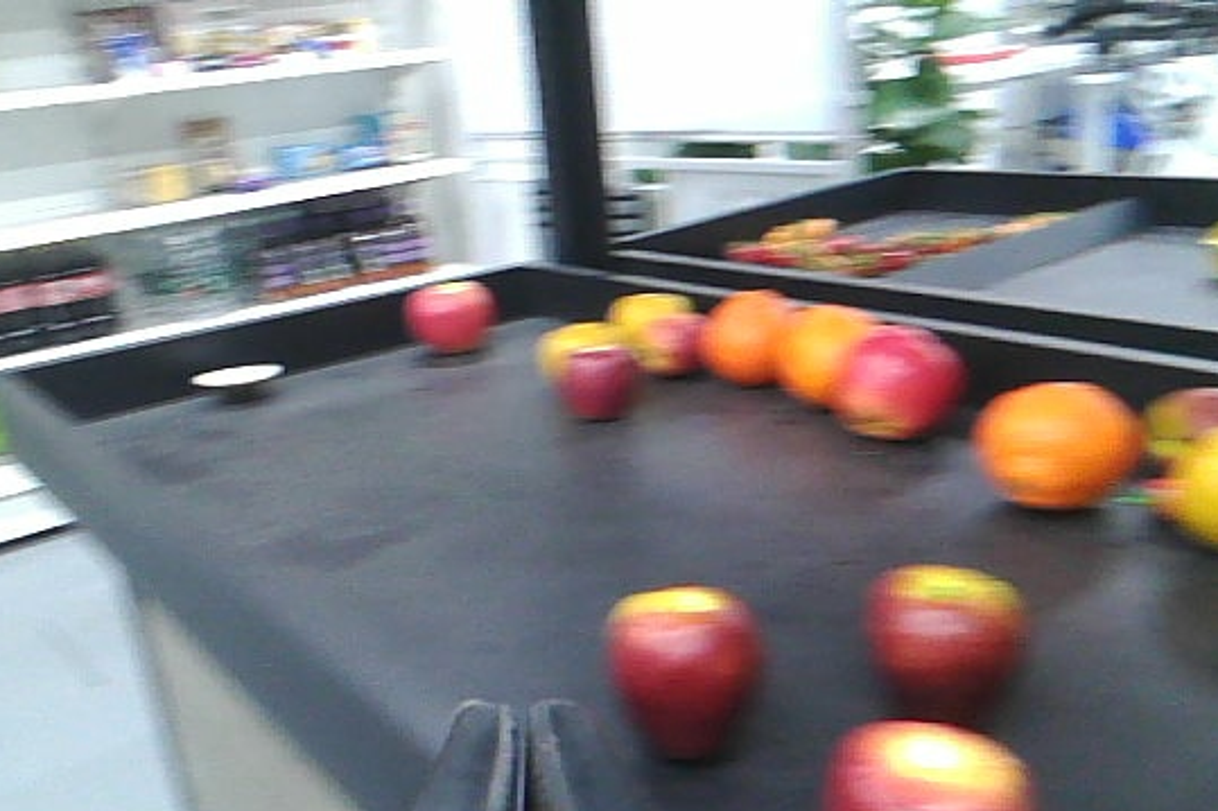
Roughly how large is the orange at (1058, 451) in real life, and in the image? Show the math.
Actual size ≈ 8.9 cm
Opposite edges: (1058, 382), (1058, 509)
Size in pixels = 509 - 382 = 127 px
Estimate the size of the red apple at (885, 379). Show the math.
Actual size ≈ 9.8 cm
Opposite edges: (842, 365), (956, 403)
Size in pixels = sqrt((956 - 842)^2 + (403 - 365)^2) = 120 px
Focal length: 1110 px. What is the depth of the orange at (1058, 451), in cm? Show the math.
Depth = focal length * actual size / size in pixels = 1110 * 8.9 / 127 = 77.8 cm
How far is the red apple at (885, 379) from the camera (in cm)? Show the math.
Depth = focal length * actual size / size in pixels = 1110 * 9.8 / 120 = 90.7 cm
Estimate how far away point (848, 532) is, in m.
0.81
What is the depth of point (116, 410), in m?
1.26
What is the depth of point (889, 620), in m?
0.56
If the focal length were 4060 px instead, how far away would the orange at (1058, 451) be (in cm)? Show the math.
Depth = focal length * actual size / size in pixels = 4060 * 8.9 / 127 = 284.5 cm
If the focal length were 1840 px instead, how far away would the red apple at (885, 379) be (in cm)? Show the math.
Depth = focal length * actual size / size in pixels = 1840 * 9.8 / 120 = 150.3 cm
